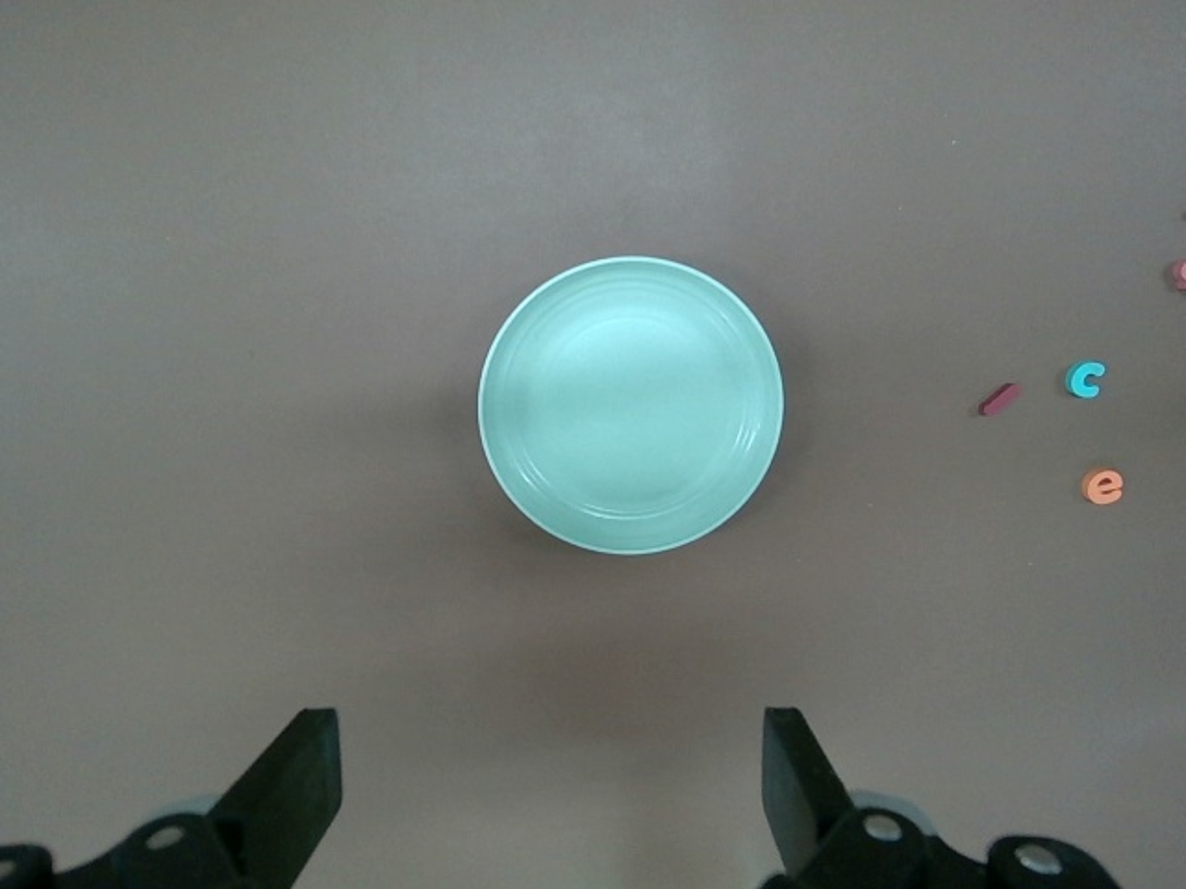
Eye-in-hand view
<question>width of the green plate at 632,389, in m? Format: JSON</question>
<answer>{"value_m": 0.197}</answer>
